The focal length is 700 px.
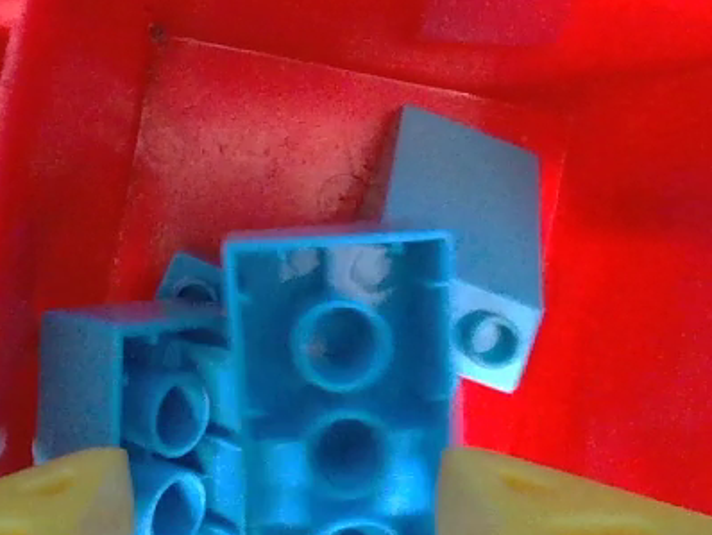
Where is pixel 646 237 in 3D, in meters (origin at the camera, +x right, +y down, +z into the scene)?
(0.051, -0.006, 0.130)

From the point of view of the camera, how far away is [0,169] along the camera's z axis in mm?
78

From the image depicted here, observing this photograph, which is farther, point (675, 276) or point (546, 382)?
point (546, 382)

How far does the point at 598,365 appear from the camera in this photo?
0.14 m

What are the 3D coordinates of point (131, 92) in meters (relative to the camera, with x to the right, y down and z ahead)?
(-0.045, -0.035, 0.135)

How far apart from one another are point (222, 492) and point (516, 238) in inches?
2.79

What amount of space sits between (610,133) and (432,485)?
0.268 feet

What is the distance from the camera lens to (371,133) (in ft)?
0.52

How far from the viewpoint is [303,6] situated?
0.383 ft

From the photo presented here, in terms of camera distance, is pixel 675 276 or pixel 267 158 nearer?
pixel 675 276

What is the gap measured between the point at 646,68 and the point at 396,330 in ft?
0.21

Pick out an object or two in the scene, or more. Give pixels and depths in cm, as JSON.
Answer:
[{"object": "blue brick", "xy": [344, 448], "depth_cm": 10.6}, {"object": "red bin", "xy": [664, 233], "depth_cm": 12.5}]

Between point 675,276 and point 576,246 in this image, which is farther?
point 576,246

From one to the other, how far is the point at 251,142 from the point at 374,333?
0.07 metres

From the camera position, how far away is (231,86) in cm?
15.3

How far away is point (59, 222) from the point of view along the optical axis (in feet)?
0.35

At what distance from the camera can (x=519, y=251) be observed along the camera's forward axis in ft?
0.44

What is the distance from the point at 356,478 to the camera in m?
0.10
